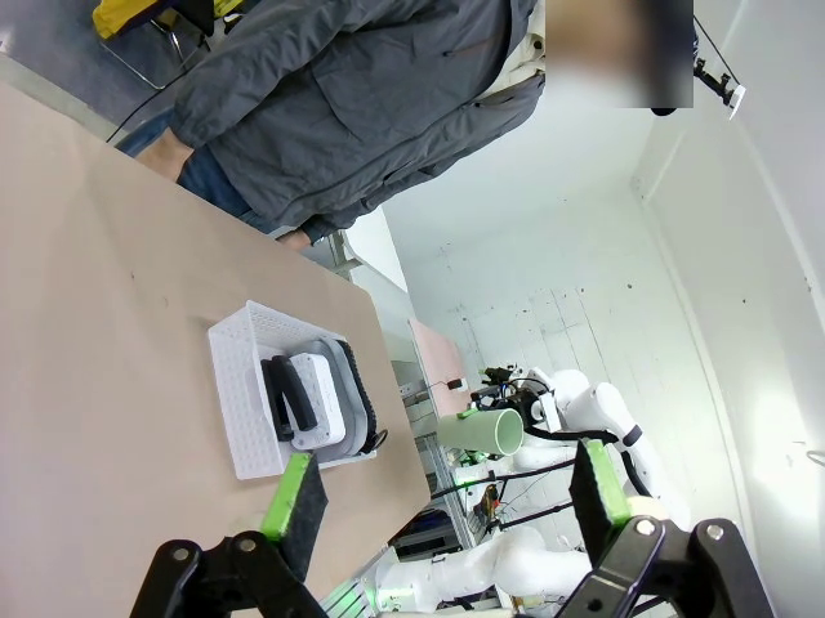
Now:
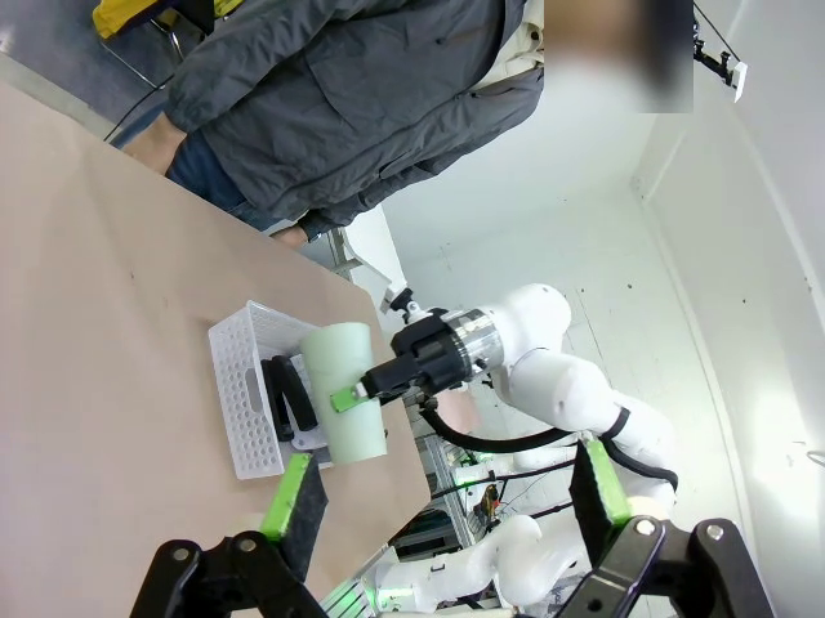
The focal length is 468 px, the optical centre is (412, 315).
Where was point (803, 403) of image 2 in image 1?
[803, 403]
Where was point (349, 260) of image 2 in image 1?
[349, 260]
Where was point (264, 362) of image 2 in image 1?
[264, 362]
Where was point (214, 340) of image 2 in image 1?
[214, 340]
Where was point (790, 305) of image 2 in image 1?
[790, 305]
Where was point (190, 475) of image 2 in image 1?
[190, 475]
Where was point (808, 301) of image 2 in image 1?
[808, 301]
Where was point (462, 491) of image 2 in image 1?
[462, 491]
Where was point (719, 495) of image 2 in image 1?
[719, 495]
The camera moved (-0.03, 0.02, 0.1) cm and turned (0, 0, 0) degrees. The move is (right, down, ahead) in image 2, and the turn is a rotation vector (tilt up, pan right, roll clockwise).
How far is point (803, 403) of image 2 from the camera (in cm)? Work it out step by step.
Match in image 1: (803, 403)
Lens distortion: too large to triangulate
Estimated depth ≈ 204.8 cm
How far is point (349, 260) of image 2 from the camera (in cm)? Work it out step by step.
Match in image 1: (349, 260)
Lens distortion: small
Without the rotation = (349, 260) rotated by (0, 0, 0) degrees = (349, 260)
Shift in x = 349 - 349 = 0 px, too small to triangulate
Estimated depth ≈ 149.9 cm
